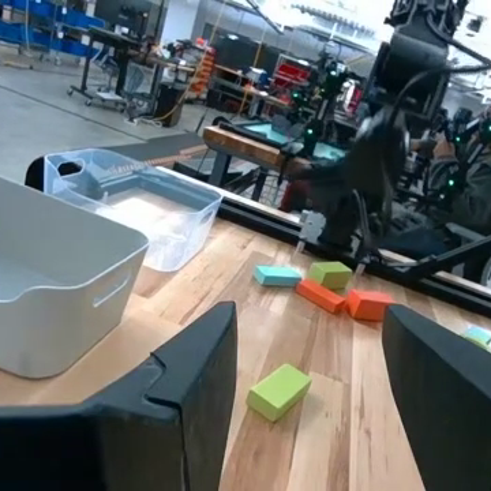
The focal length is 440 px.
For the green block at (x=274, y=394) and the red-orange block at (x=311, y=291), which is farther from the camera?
The red-orange block
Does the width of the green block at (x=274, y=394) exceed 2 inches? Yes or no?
No
